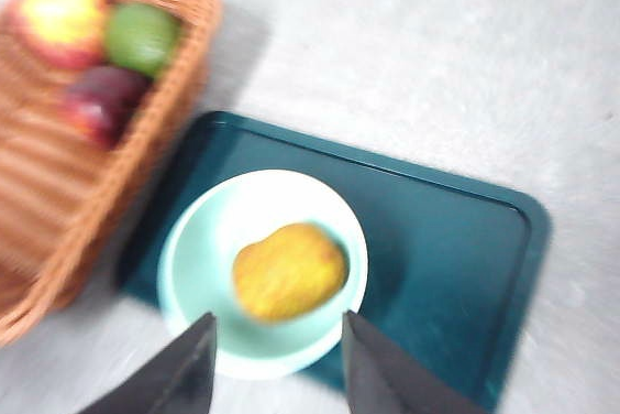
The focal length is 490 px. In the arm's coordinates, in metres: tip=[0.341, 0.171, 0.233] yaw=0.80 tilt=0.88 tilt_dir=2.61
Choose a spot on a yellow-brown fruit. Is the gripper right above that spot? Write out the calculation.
Yellow-brown fruit: pixel (289, 272)
Going straight down, the gripper lands at: (368, 408)
Offset right in the picture ≈ -0.033 m
Offset up in the picture ≈ 0.068 m
Picture right, in the arm's axes = (cos(yaw), sin(yaw)) = (cos(0.80), sin(0.80)) = (0.697, 0.717)
Picture up, in the arm's axes = (-sin(yaw), cos(yaw)) = (-0.717, 0.697)
Move = offset right × picture right + offset up × picture up = -0.033 × (0.697, 0.717) + 0.068 × (-0.717, 0.697) = (-0.072, 0.024) m
Target = tip + move = (0.341, 0.171) + (-0.072, 0.024) = (0.269, 0.195) m
Length of the move = √((-0.072)² + 0.024²) = 0.076 m
Lined up (within 0.02 m)? 0.076 ≥ 0.02, so no
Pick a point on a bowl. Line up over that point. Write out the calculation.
Bowl: pixel (197, 265)
Going straight down, the gripper lands at: (368, 408)
Offset right in the picture ≈ -0.095 m
Offset up in the picture ≈ 0.081 m
Picture right, in the arm's axes = (cos(yaw), sin(yaw)) = (cos(0.80), sin(0.80)) = (0.697, 0.717)
Picture up, in the arm's axes = (-sin(yaw), cos(yaw)) = (-0.717, 0.697)
Move = offset right × picture right + offset up × picture up = -0.095 × (0.697, 0.717) + 0.081 × (-0.717, 0.697) = (-0.124, -0.012) m
Target = tip + move = (0.341, 0.171) + (-0.124, -0.012) = (0.217, 0.159) m
Length of the move = √((-0.124)² + (-0.012)²) = 0.125 m
Lined up before moving (within 0.02 m)? 0.125 ≥ 0.02, so no
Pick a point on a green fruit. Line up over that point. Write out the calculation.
Green fruit: pixel (142, 39)
Going straight down, the gripper lands at: (368, 408)
Offset right in the picture ≈ -0.133 m
Offset up in the picture ≈ 0.242 m
Picture right, in the arm's axes = (cos(yaw), sin(yaw)) = (cos(0.80), sin(0.80)) = (0.697, 0.717)
Picture up, in the arm's axes = (-sin(yaw), cos(yaw)) = (-0.717, 0.697)
Move = offset right × picture right + offset up × picture up = -0.133 × (0.697, 0.717) + 0.242 × (-0.717, 0.697) = (-0.266, 0.073) m
Target = tip + move = (0.341, 0.171) + (-0.266, 0.073) = (0.075, 0.244) m
Length of the move = √((-0.266)² + 0.073²) = 0.276 m
Lined up before moving (within 0.02 m)? 0.276 ≥ 0.02, so no
